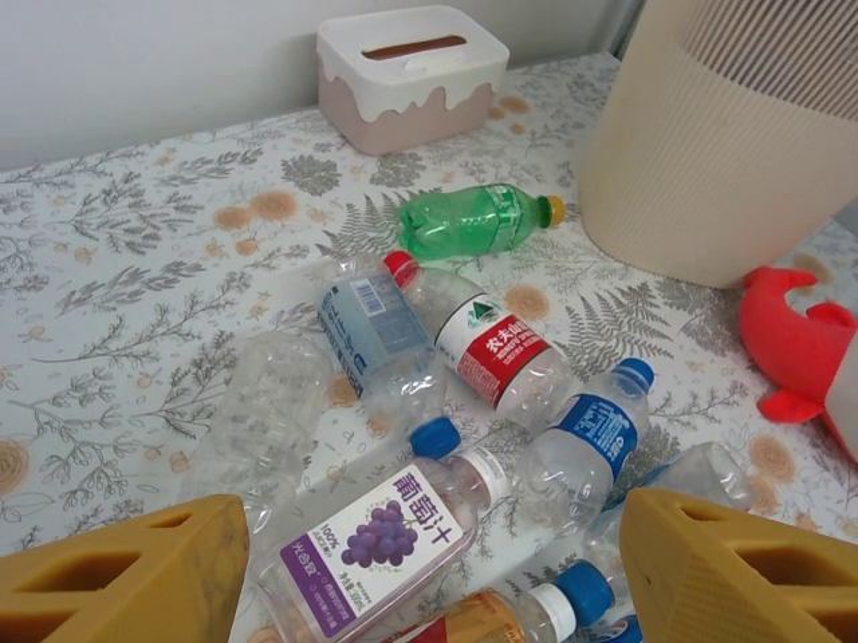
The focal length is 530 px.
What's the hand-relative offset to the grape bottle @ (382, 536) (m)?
0.027 to the left, 0.168 down, 0.149 forward
